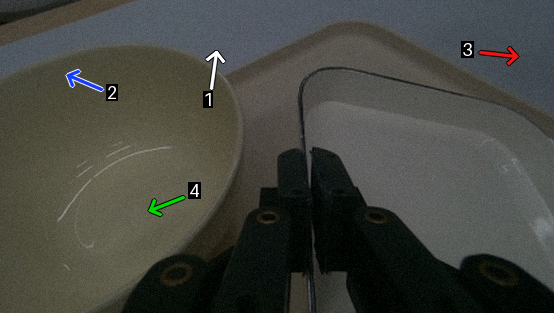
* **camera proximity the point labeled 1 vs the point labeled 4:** point labeled 4
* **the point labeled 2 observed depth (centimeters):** 13.1
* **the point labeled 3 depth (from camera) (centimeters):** 22.7
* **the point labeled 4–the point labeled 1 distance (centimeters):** 14.6
